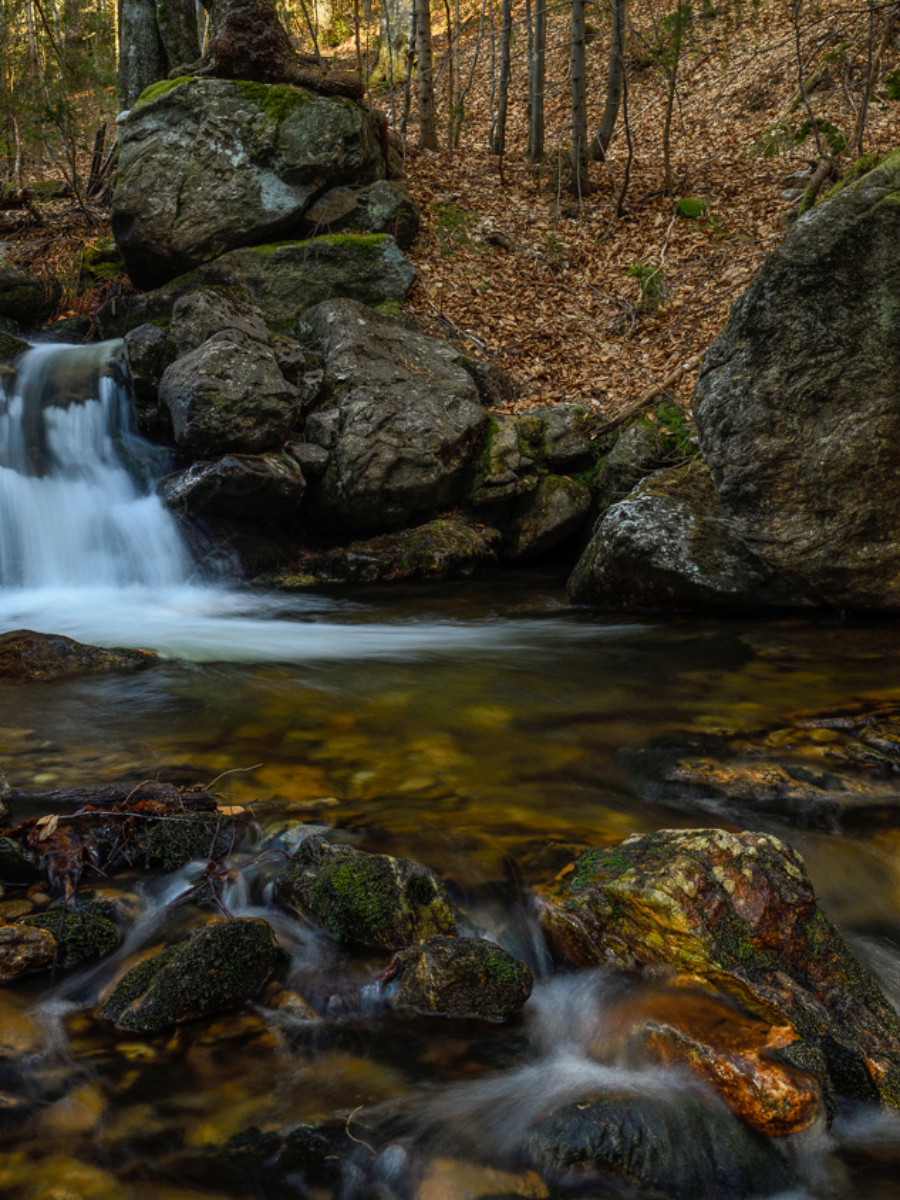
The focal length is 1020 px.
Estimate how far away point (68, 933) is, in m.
3.50
